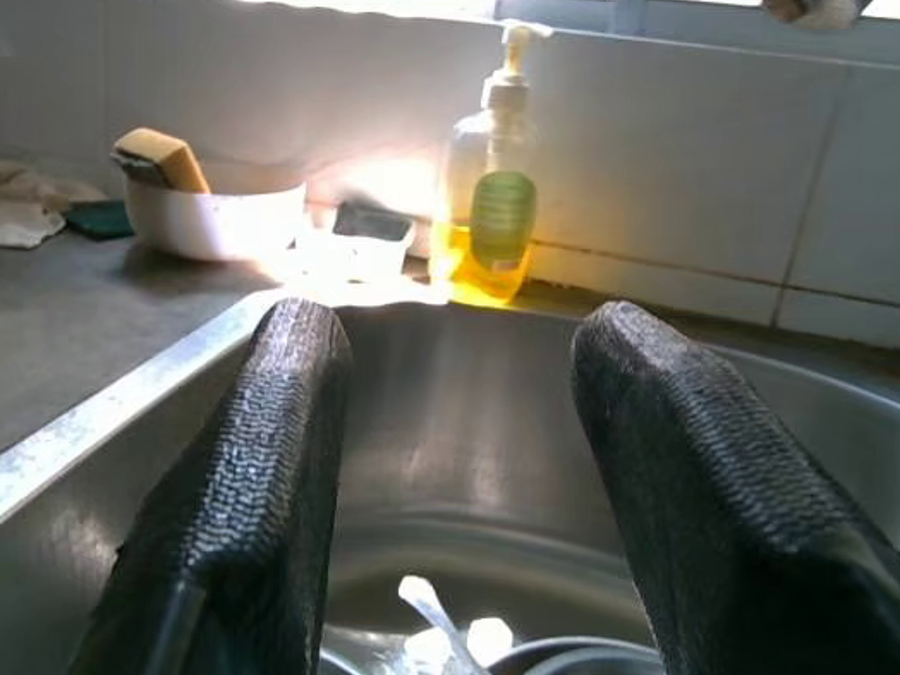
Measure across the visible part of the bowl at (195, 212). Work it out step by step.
Real span ≈ 12.6 cm
Edges: (127, 212), (303, 212)
Span in the image = 303 - 127 = 176 px
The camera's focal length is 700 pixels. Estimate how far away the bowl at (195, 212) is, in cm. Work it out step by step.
Distance from the camera = focal length · real span / span in the image = 700 · 12.6 / 176 = 50.1 cm
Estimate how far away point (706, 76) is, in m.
0.49
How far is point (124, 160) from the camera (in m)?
0.48
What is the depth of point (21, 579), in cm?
24.2
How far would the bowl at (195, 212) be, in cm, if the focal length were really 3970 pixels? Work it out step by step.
Distance from the camera = focal length · real span / span in the image = 3970 · 12.6 / 176 = 284.2 cm
